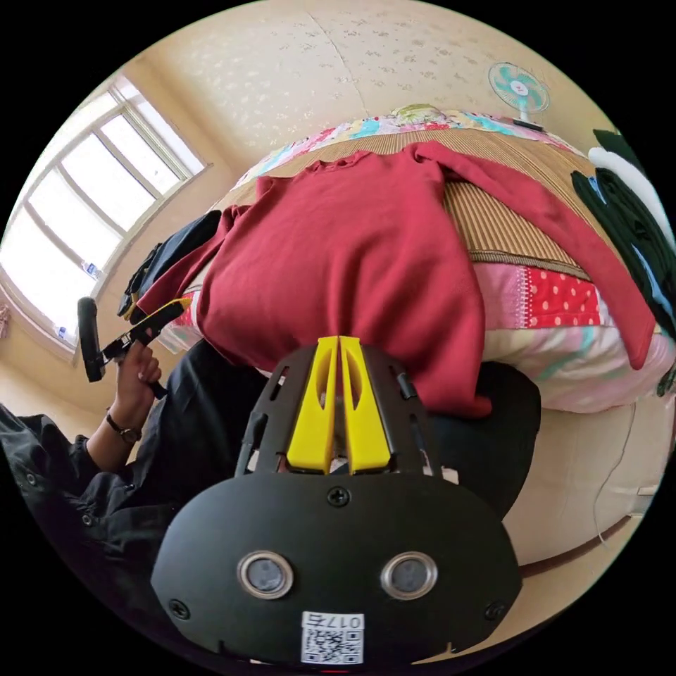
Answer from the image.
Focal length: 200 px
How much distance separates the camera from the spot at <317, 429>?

Approx. 69 mm.

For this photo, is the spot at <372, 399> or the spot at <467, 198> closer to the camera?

The spot at <372, 399>.

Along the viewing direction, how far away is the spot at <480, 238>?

Approx. 167 mm.

